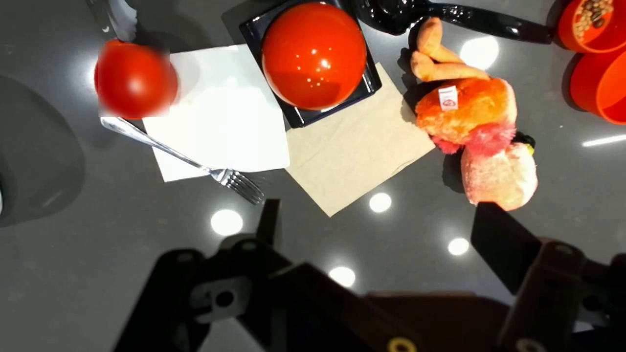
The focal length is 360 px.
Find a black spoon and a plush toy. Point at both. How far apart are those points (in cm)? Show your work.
Black spoon: pixel (390, 15), depth ~ 35.3 cm
Plush toy: pixel (475, 127), depth ~ 36.2 cm
Gap across the image ~ 14.0 cm
Depth gap = 36.2 - 35.3 = 0.9 cm
Distance = sqrt(gap across the image**2 + depth gap**2) = sqrt(14.0**2 + 0.9**2) = 14.0 cm
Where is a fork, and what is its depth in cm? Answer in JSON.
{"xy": [229, 177], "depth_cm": 45.2}
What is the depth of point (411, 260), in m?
0.528
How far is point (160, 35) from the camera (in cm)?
37.7
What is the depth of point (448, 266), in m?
0.535
